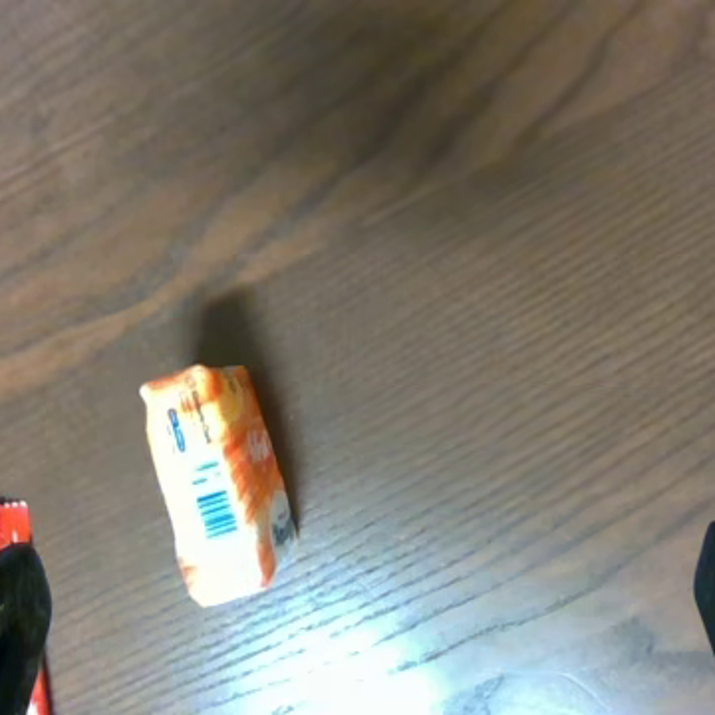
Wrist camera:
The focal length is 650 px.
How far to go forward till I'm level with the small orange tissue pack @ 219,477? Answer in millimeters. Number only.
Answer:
98
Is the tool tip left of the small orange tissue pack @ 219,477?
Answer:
No.
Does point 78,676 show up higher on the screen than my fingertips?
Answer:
No.
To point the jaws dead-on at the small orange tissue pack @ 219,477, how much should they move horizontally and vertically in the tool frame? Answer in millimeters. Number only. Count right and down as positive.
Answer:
[-45, 50]
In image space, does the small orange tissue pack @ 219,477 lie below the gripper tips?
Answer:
No.
